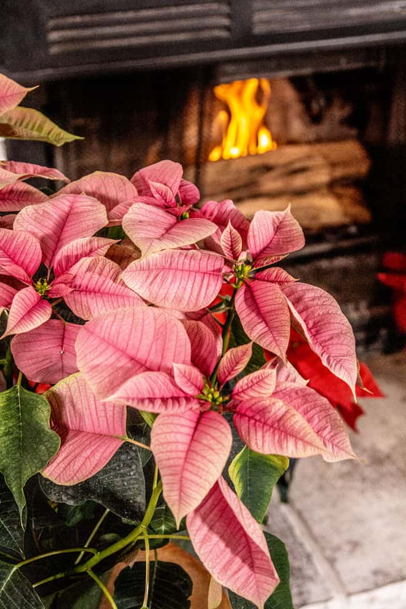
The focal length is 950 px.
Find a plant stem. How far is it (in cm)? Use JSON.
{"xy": [112, 546], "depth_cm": 95.9}
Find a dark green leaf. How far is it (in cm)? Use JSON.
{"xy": [108, 486], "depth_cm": 91.9}
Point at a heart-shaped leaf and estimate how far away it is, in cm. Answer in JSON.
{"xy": [125, 351], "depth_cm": 82.7}
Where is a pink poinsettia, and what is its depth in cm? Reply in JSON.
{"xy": [202, 400], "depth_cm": 84.8}
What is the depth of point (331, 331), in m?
0.886
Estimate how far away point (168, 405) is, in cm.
80.7
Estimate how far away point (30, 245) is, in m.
0.907
